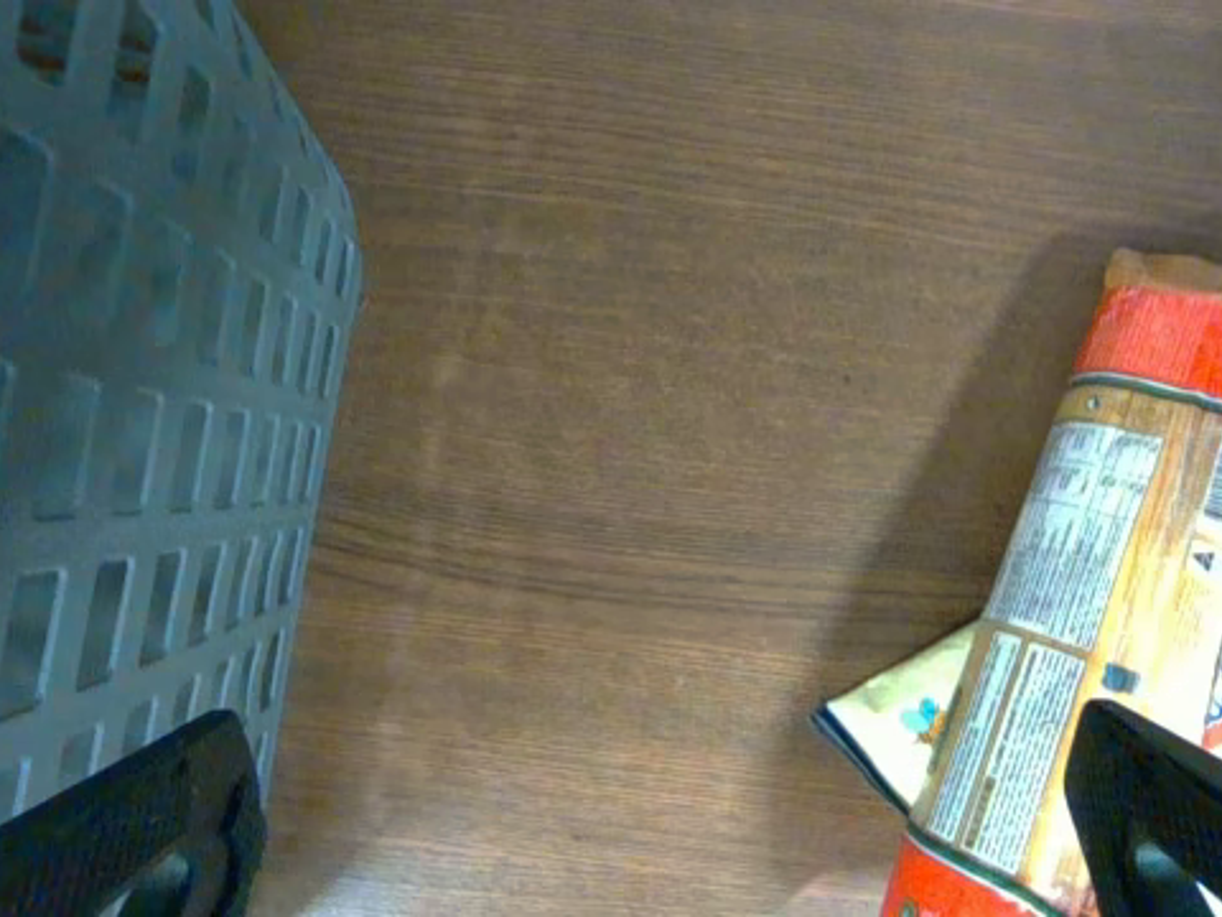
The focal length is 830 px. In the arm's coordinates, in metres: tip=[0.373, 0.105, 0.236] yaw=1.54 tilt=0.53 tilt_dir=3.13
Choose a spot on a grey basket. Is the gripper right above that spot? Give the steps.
Grey basket: at (108, 253)
Spot straight below the gripper: (673, 586)
Gap right in the image: about -0.113 m
Gap up in the image: about 0.080 m
Image right, in the arm's axes = (cos(yaw), sin(yaw)) = (cos(1.54), sin(1.54)) = (0.031, 1.000)
Image up, in the arm's axes = (-sin(yaw), cos(yaw)) = (-1.000, 0.031)
Move = gap right * image right + gap up * image up = -0.113 * (0.031, 1.000) + 0.080 * (-1.000, 0.031) = (-0.084, -0.111) m
Target = tip + move = (0.373, 0.105) + (-0.084, -0.111) = (0.289, -0.006) m
Distance to move = sqrt((-0.084)^2 + (-0.111)^2) = 0.139 m
Lined up (within 0.02 m)? 0.139 >= 0.02, so no
